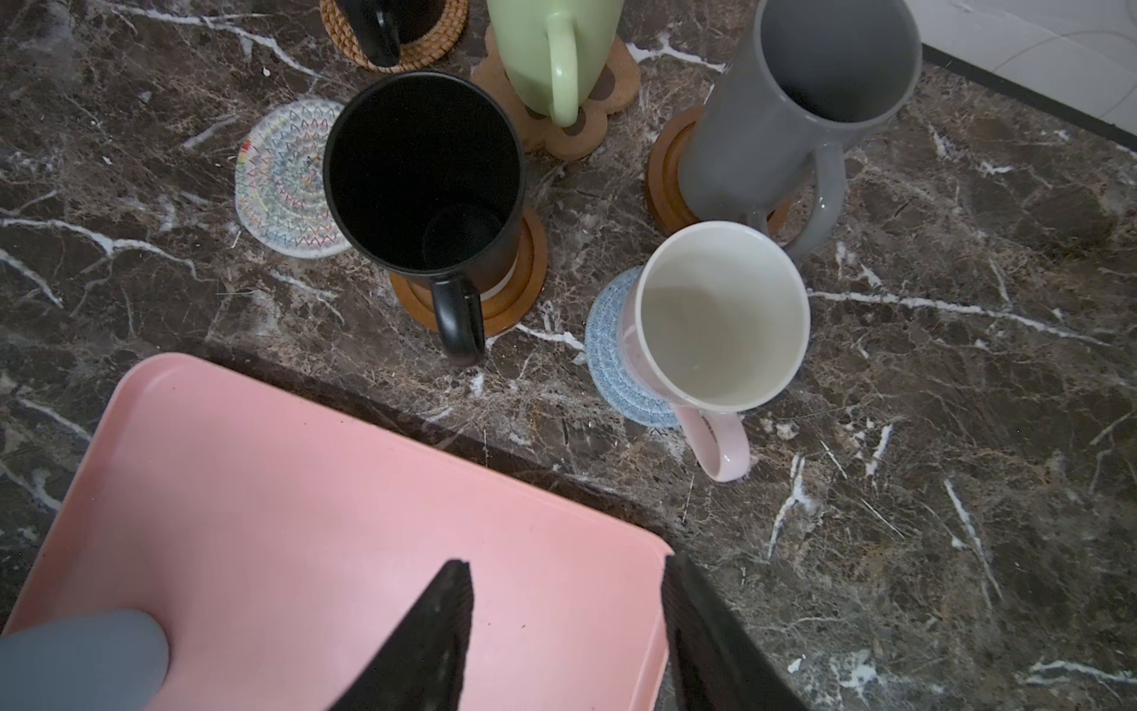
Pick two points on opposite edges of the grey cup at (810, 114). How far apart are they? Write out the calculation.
Real size ≈ 7.2 cm
Edges: (725, 68), (859, 140)
Apparent size = sqrt((859 - 725)^2 + (140 - 68)^2) = 152 px
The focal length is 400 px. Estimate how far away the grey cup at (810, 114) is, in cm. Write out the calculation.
Depth = focal length * real size / apparent size = 400 * 7.2 / 152 = 18.9 cm
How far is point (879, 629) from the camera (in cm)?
27.7
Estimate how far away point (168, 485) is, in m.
0.254
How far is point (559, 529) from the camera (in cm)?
26.6
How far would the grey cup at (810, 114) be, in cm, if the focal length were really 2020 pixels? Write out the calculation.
Depth = focal length * real size / apparent size = 2020 * 7.2 / 152 = 95.7 cm
